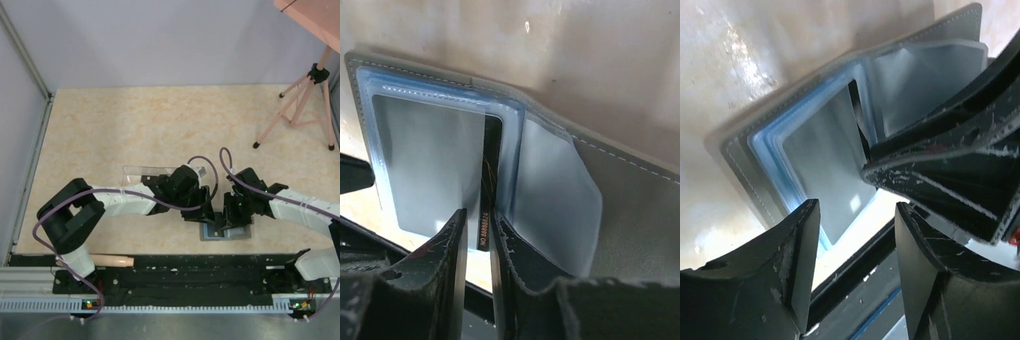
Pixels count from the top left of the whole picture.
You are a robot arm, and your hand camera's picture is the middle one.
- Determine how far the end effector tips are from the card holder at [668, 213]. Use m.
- 0.080 m
